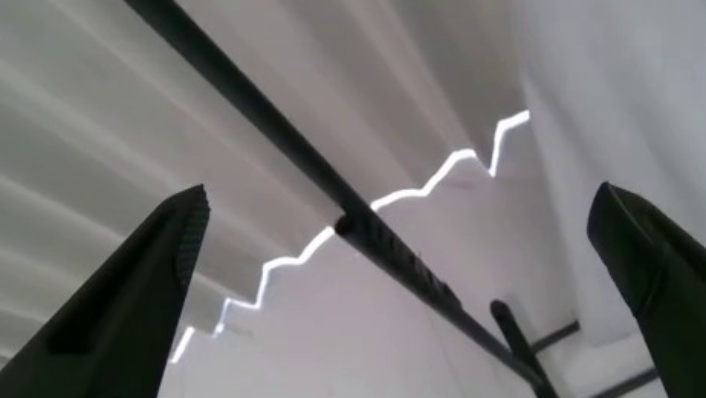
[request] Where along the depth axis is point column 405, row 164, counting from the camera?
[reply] 1.340m.
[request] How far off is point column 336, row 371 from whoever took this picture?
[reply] Point column 336, row 371 sits about 1.247m away.
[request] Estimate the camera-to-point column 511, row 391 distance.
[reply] I'd estimate 1.015m.
